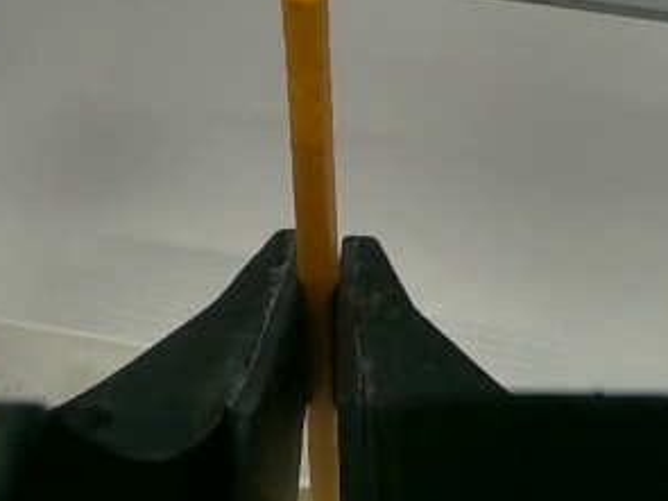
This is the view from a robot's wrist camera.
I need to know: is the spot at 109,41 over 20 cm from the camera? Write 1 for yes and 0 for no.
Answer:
1
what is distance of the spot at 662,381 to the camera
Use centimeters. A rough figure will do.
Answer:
37 cm.
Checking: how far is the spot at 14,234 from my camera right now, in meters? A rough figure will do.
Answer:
0.42 m.
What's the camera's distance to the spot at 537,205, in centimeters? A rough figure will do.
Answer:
40 cm.
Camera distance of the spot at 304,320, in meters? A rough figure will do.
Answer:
0.12 m.
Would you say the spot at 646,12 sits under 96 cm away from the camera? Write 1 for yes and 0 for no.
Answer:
1
